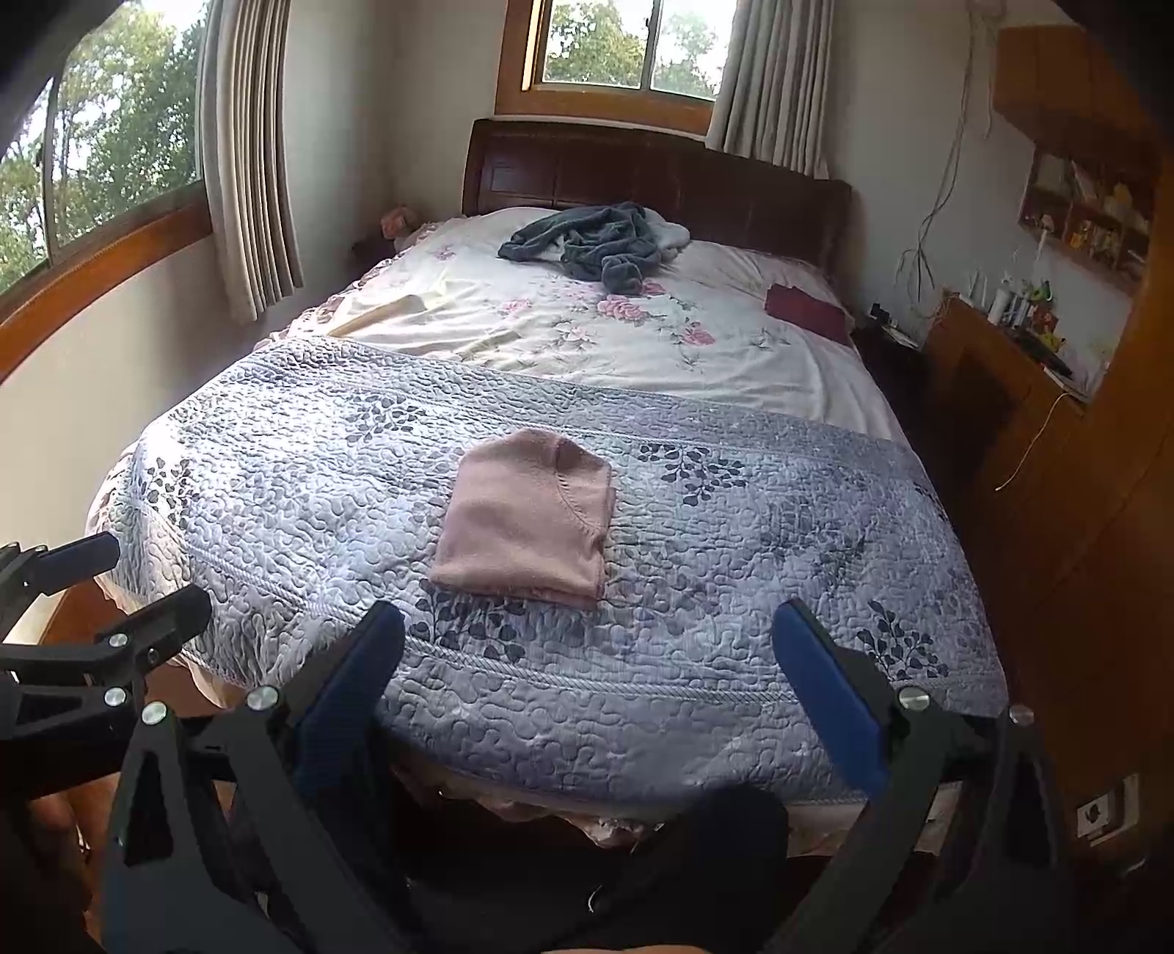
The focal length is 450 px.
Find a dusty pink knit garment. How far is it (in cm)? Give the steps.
Location: (527, 518)
Edges: (450, 502), (608, 525)
Size in the image = sqrt((608 - 450)**2 + (525 - 502)**2) = 160 px
True size ~ 22.0 cm
Distance = focal length * true size / size in the image = 450 * 22.0 / 160 = 61.9 cm
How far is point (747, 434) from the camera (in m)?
0.882
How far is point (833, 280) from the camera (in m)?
1.826
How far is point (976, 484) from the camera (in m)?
1.516
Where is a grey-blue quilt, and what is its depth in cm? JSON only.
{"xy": [295, 488], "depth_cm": 62.5}
